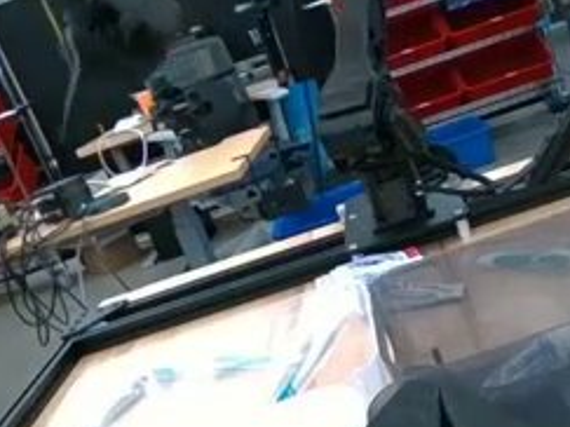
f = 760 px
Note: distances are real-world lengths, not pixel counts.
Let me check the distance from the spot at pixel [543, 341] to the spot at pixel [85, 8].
36.3 cm
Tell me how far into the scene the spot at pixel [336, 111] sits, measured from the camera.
70.8 cm
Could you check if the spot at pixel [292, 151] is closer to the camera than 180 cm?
no
